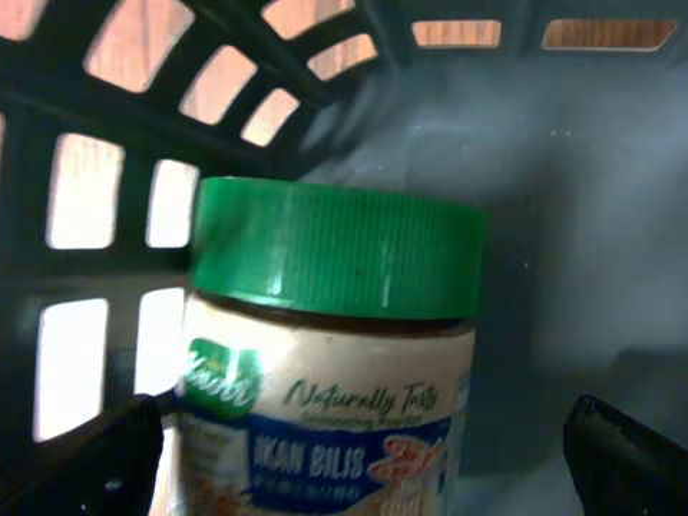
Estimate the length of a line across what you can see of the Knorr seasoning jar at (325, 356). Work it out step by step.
Real span: about 5.6 cm
Opposite edges: (188, 343), (468, 370)
Span in pixels = sqrt((468 - 188)^2 + (370 - 343)^2) = 281 px
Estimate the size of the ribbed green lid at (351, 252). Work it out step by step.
Real span: about 6.0 cm
Opposite edges: (192, 235), (479, 267)
Span in pixels = sqrt((479 - 192)^2 + (267 - 235)^2) = 289 px
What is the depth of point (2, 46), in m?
0.064
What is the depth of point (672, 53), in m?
0.108
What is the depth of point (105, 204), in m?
0.087
